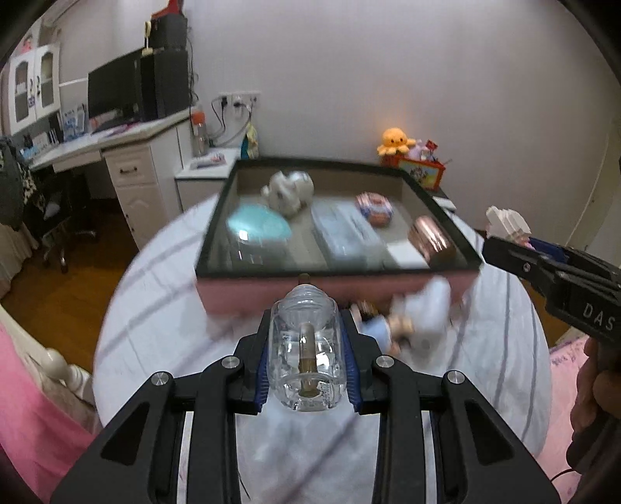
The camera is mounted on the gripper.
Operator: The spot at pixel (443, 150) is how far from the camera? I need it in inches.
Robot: 48.3
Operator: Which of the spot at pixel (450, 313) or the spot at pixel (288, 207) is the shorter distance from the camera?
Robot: spot at pixel (450, 313)
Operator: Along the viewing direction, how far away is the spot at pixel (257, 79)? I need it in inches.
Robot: 40.2
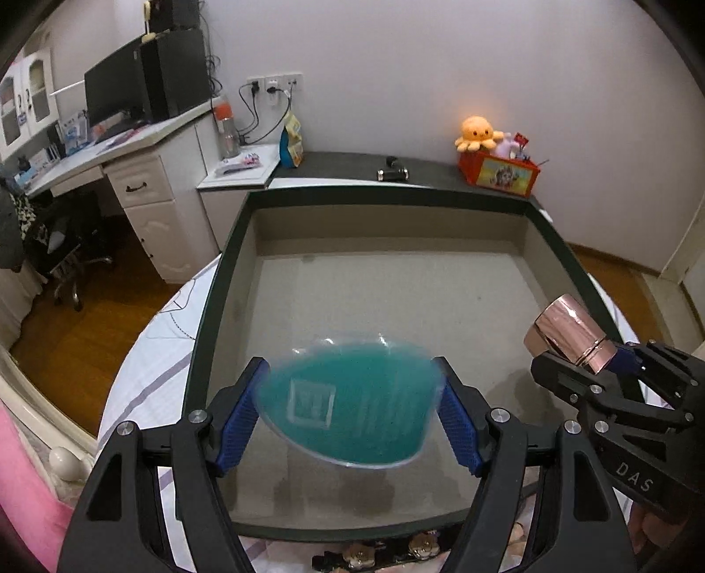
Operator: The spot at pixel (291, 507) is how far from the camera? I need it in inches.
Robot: 4.4
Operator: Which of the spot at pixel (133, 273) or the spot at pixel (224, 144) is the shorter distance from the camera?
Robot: spot at pixel (224, 144)
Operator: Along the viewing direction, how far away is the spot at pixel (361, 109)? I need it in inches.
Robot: 38.8
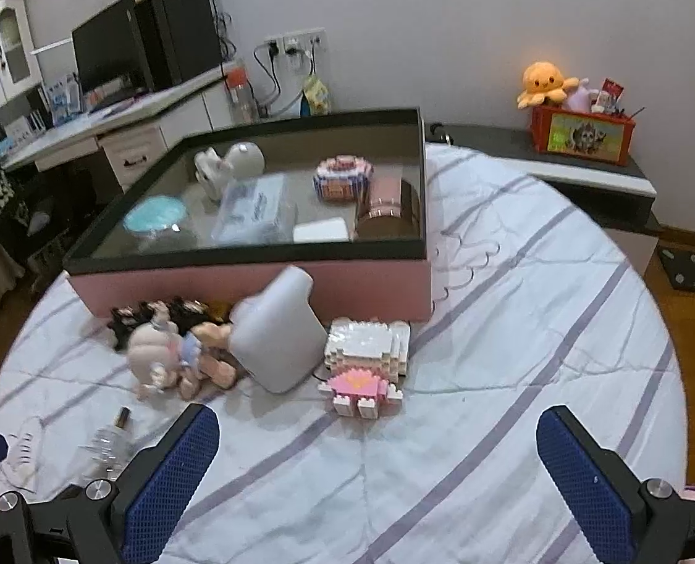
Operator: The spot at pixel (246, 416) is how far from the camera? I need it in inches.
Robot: 7.6
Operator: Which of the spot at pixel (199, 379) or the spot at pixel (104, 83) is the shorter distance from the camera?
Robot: spot at pixel (199, 379)
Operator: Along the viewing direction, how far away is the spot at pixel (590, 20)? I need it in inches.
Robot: 33.4
